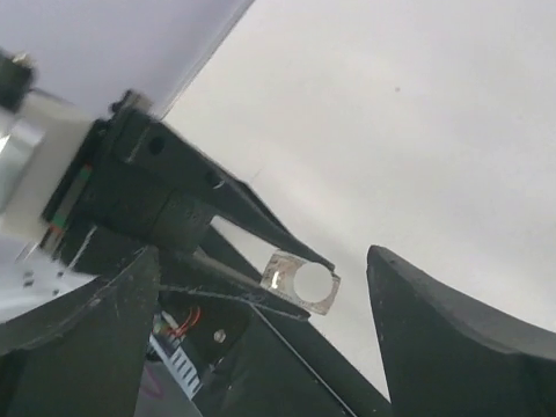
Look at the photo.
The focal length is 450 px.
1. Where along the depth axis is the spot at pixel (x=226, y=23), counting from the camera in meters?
0.773m
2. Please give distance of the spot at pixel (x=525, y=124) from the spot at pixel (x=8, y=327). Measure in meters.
0.492m
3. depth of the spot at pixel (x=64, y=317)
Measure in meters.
0.087m
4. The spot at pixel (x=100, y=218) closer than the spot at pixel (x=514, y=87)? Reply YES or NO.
YES
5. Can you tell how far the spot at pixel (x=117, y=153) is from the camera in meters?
0.184m
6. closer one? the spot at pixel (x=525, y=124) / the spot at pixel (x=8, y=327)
The spot at pixel (x=8, y=327)
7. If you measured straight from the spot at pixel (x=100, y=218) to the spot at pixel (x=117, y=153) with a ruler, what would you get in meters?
0.030m
